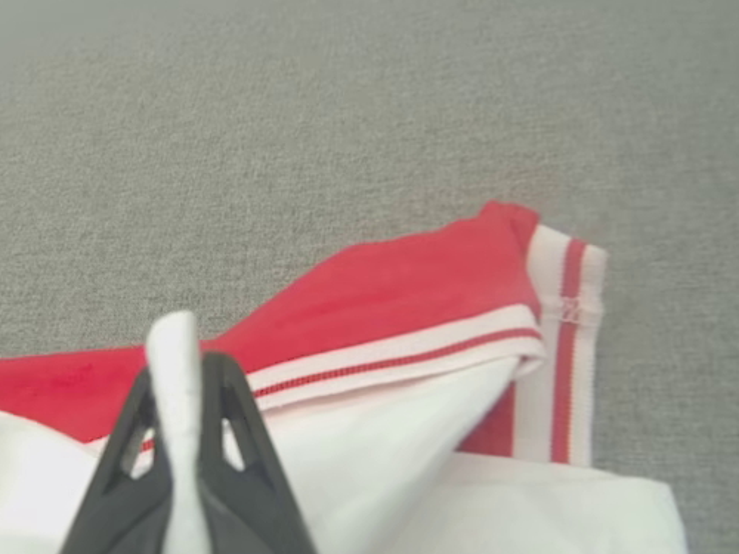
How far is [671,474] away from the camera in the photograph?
0.157m

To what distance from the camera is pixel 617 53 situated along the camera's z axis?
0.788 ft

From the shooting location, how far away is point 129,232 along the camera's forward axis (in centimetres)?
23.2

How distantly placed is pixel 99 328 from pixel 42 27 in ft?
1.876

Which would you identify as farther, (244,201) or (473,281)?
(244,201)

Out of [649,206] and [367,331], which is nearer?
[367,331]

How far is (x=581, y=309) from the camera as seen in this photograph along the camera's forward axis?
0.576 ft

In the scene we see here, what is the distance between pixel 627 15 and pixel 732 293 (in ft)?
0.361

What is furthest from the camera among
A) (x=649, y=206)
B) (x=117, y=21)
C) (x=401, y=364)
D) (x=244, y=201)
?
(x=117, y=21)

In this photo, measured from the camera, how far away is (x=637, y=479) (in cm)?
15.2

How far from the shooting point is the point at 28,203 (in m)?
0.258

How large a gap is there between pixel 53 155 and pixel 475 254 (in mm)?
190

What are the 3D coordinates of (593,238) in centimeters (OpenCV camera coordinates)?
(5.2, -0.9, 19.6)

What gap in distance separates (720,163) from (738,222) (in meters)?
0.020

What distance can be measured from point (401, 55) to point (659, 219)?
11.0cm

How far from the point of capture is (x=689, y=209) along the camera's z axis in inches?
7.74

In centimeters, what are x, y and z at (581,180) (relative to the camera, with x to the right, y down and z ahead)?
(5.2, -2.4, 20.8)

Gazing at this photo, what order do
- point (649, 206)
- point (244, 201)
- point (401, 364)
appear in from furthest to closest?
point (244, 201)
point (649, 206)
point (401, 364)

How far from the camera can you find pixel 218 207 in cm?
23.0

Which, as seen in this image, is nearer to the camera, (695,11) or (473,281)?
(473,281)

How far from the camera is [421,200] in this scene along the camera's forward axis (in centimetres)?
21.5

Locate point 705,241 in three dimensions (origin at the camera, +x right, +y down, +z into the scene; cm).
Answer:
(7.4, -0.8, 19.0)

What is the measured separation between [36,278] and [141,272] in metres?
0.041
